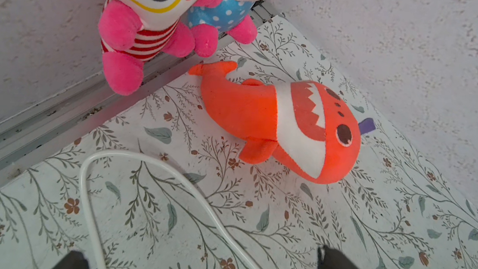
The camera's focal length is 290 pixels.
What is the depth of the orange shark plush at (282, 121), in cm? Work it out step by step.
Actual span ≈ 18.1 cm
Edges: (203, 98), (359, 145)
Span in the image = √((359 - 203)² + (145 - 98)²) = 163 px
Depth = focal length · actual span / span in the image = 290 · 18.1 / 163 = 32.2 cm
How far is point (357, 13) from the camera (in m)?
0.47
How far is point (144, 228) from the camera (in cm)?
27.6
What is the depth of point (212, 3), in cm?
30.0
